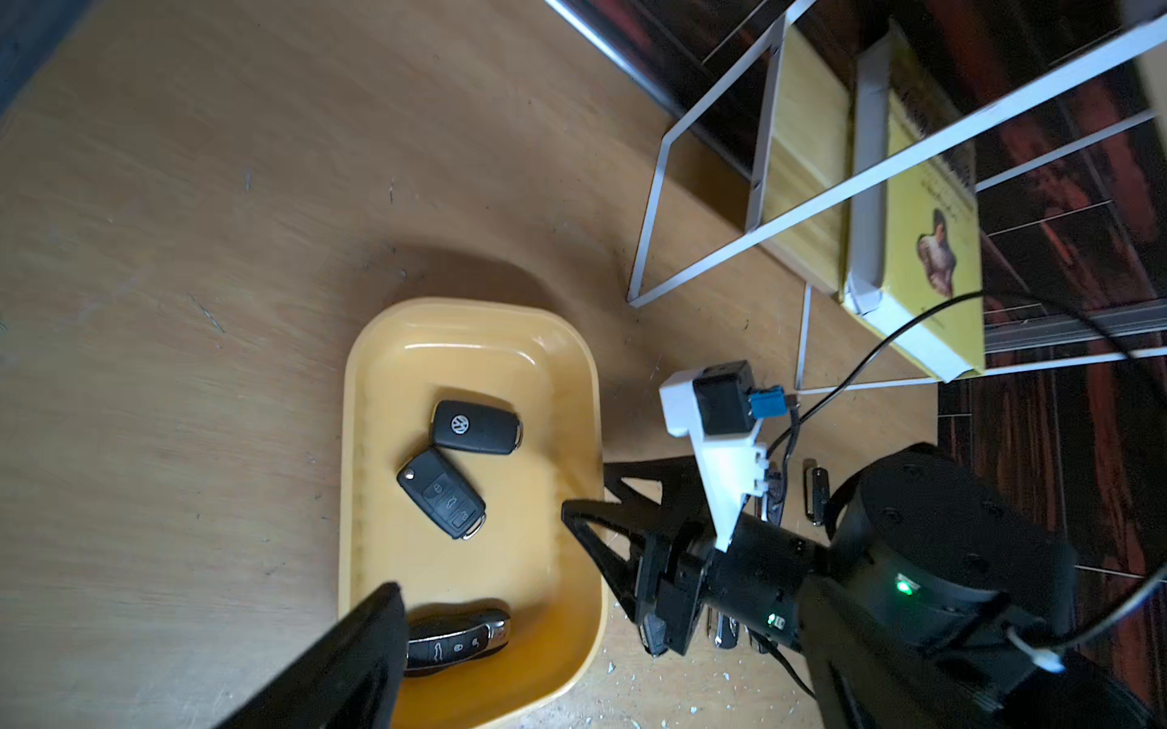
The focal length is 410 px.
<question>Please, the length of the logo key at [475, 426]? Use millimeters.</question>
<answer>Estimated 67 millimeters.</answer>
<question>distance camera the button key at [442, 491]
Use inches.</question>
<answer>Somewhere near 11.6 inches.</answer>
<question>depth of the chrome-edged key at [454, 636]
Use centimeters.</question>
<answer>Somewhere near 28.3 centimeters.</answer>
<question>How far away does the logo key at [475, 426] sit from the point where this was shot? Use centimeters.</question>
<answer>About 31.0 centimeters from the camera.</answer>
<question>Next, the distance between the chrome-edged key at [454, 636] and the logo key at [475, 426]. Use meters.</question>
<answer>0.136 meters or so.</answer>
